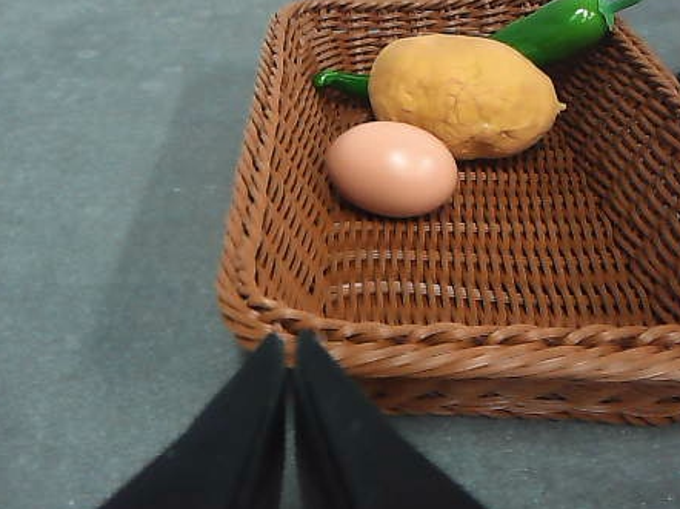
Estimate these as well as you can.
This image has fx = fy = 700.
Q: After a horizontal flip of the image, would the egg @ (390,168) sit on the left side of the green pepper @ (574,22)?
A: no
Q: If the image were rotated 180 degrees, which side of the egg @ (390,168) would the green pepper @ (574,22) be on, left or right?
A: left
